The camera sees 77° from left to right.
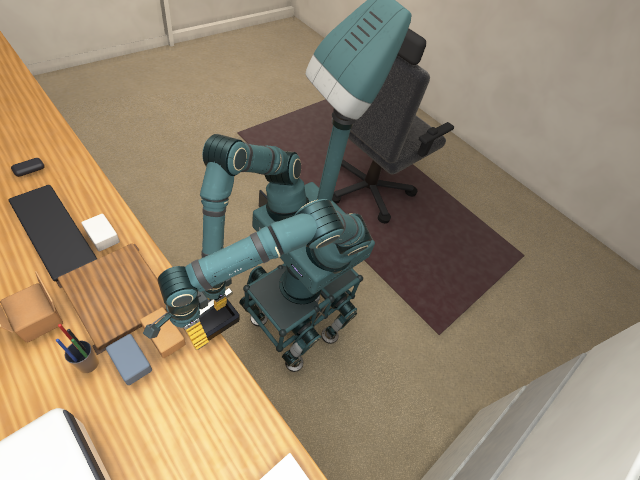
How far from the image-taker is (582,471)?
783 mm

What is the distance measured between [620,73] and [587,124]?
0.36 m

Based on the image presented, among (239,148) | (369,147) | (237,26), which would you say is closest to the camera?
(239,148)

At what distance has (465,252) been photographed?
2.76 m

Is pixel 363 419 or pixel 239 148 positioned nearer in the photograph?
pixel 239 148

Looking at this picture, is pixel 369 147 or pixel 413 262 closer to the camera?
pixel 369 147

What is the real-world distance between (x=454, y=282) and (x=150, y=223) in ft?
6.47

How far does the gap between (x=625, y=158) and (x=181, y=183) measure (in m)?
3.00

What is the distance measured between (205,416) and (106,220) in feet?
2.62

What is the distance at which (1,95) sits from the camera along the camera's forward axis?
73.29 inches

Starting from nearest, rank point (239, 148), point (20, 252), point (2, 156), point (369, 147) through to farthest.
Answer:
point (239, 148) < point (20, 252) < point (2, 156) < point (369, 147)

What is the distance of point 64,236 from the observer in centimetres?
145.2

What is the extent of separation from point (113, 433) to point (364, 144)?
1.93 m

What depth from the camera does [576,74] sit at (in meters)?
2.68

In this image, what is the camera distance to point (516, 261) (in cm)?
278.6

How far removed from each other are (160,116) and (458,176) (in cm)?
241.4

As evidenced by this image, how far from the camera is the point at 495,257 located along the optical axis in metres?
2.78

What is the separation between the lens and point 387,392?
2.11 metres

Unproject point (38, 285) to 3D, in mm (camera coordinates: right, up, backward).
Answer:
(-880, -142, -1253)

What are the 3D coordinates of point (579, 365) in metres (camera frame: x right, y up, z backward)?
(0.907, -0.439, -1.403)

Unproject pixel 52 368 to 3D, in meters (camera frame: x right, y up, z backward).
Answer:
(-0.800, -0.384, -1.200)

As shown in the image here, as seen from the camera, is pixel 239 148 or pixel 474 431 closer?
pixel 239 148

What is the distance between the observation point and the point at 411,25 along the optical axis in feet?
11.29
